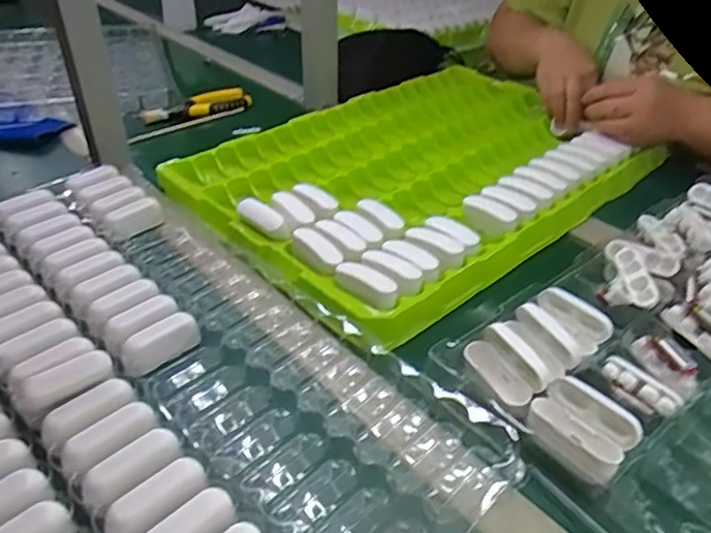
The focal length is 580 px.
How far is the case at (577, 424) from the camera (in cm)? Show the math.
Edges: (534, 399), (620, 465)
Actual size ≈ 7.4 cm
Apparent size = √((620 - 534)² + (465 - 399)²) = 108 px
Depth = focal length × actual size / apparent size = 580 × 7.4 / 108 = 39.7 cm
